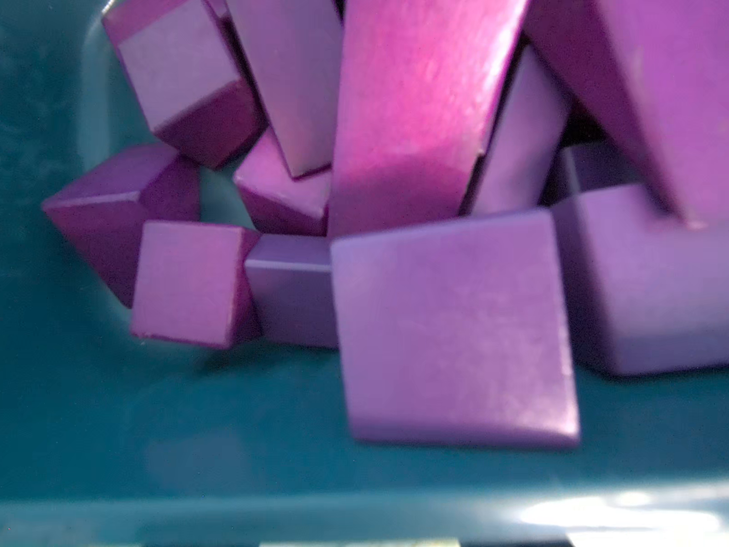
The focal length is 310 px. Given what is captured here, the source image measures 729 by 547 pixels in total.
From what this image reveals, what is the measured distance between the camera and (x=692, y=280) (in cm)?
5.4

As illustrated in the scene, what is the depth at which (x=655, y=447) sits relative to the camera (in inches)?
1.56

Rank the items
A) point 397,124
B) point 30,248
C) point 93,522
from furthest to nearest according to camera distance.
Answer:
1. point 30,248
2. point 397,124
3. point 93,522

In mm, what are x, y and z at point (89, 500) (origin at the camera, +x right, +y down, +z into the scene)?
(-36, 28, 41)

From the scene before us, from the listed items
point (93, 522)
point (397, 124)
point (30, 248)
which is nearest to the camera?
point (93, 522)

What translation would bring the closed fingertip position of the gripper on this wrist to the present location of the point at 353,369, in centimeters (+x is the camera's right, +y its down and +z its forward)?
(0.2, -3.2, -5.2)

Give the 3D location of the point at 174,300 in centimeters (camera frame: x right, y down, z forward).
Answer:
(-4.7, 0.6, 7.5)

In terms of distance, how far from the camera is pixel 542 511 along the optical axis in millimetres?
36

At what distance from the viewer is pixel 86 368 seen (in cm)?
7.9

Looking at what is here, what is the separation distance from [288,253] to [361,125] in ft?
0.110

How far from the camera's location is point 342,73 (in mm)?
58

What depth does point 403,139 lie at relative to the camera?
0.203 ft

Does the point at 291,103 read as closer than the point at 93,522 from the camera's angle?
No

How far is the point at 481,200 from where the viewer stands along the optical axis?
6.9cm

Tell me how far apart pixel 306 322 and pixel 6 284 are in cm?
8.2

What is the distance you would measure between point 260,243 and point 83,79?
0.099 meters

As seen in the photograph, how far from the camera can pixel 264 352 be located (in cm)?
8.7

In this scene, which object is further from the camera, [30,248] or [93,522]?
[30,248]

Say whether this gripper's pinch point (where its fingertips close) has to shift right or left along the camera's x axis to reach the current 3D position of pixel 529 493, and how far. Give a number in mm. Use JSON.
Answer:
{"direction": "right", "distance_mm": 22}

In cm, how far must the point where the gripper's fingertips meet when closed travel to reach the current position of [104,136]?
13.3

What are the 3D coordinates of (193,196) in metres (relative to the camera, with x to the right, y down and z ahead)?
(-0.059, -0.025, 0.102)

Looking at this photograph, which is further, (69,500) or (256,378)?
(256,378)

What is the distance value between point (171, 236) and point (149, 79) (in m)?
0.044

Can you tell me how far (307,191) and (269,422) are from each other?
5.1 centimetres

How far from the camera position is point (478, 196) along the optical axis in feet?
0.228
